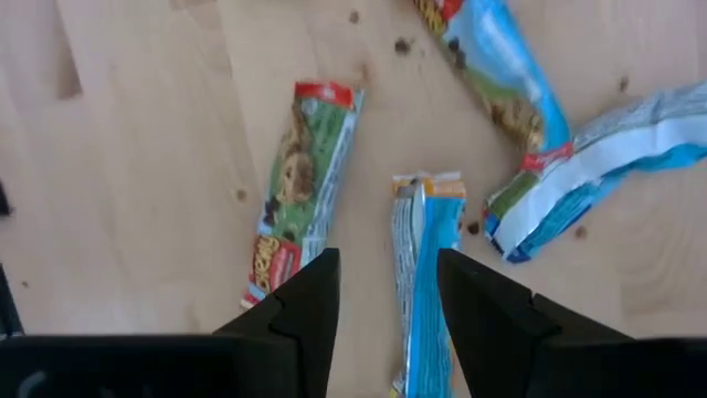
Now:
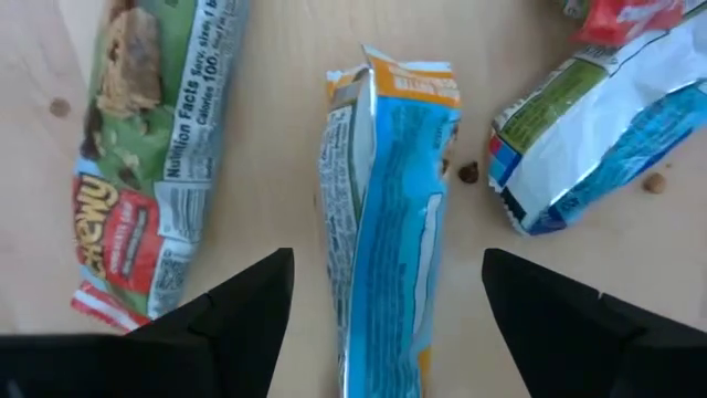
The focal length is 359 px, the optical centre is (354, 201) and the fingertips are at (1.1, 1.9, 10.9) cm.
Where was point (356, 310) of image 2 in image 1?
[415, 307]
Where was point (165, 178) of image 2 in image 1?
[307, 235]
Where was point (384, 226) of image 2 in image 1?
[429, 260]
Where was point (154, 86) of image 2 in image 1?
[309, 190]
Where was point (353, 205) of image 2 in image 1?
[412, 249]
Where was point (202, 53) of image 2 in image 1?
[333, 172]
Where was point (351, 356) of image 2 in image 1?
[412, 335]
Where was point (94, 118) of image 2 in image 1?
[274, 205]
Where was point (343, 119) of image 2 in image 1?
[406, 204]
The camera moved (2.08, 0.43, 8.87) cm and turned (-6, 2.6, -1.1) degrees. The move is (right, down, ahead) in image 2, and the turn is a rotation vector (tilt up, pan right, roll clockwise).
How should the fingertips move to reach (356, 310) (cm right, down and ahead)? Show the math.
Same point in image 1: (415, 307)
Lens distortion: small
With the camera's turn undone = (415, 307) rotated by (6, -2.6, 1.1) degrees = (395, 268)
Shift in y = 268 - 310 = -42 px
Pixels from centre = 268 - 201 = 67 px
Depth = (focal length × move down - pixels from centre × move ahead) / shift = (359 × 0.43 - 67 × 8.87) / (-42) = (154.37 - 594.29) / (-42) = -439.92 / (-42) = 10.5 cm
Right of the camera = (x - centre x) × depth / focal length = (356 - 354) × 10.5 / 359 = 0.1 cm
Down from the camera = (y - centre y) × depth / focal length = (310 - 201) × 10.5 / 359 = 3.2 cm
Offset = (right, down, depth) - fingertips = (0.1, 3.2, 10.5) - (1.1, 1.9, 10.9) = (-1.0, 1.3, -0.4) cm
If I closed now, would that point be between the fingertips? maybe
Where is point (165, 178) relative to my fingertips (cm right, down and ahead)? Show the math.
Same point in image 1: (307, 235)
Lens distortion: small
With the camera's turn undone = (307, 235) rotated by (6, -2.6, 1.1) degrees = (290, 196)
Shift in x = 290 - 165 = 125 px
Pixels from centre = 290 - 354 = -64 px
Depth = (focal length × move right - pixels from centre × move ahead) / shift = (359 × 2.08 - (-64) × 8.87) / 125 = (746.72 - (-567.68)) / 125 = 1314.4 / 125 = 10.5 cm
Right of the camera = (x - centre x) × depth / focal length = (165 - 354) × 10.5 / 359 = -5.5 cm
Down from the camera = (y - centre y) × depth / focal length = (178 - 201) × 10.5 / 359 = -0.7 cm
Offset = (right, down, depth) - fingertips = (-5.5, -0.7, 10.5) - (1.1, 1.9, 10.9) = (-6.6, -2.6, -0.4) cm
If I closed now, would that point be between the fingertips? no
